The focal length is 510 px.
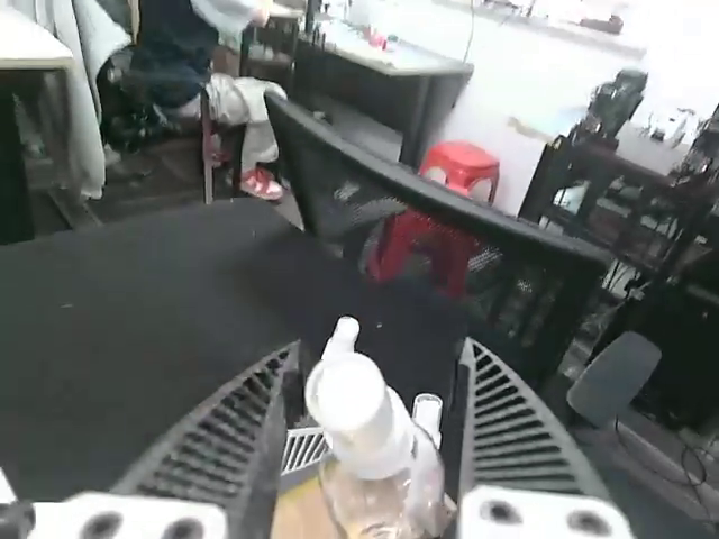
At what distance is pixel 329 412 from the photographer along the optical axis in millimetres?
117

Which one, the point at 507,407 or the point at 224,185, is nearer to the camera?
the point at 507,407

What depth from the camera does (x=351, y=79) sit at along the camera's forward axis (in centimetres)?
226.6

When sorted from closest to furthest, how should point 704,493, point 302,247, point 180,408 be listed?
point 180,408, point 302,247, point 704,493

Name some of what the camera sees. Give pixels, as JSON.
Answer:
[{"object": "chair", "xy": [416, 241]}]

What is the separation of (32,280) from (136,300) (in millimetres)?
114

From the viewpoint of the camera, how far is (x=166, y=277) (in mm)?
587

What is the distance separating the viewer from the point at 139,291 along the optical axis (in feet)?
1.84

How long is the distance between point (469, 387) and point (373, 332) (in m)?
0.47

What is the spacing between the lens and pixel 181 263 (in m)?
0.61

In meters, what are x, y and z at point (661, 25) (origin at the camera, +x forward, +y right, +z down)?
(1.556, 0.943, -0.739)

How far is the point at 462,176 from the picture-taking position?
1977 mm

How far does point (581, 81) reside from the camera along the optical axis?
1.77m

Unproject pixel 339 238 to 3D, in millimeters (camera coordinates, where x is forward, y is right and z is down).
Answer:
(661, -17, -36)

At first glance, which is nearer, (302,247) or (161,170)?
(302,247)

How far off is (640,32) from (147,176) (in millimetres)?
1761

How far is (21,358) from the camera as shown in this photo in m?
0.47

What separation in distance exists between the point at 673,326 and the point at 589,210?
1.184 feet
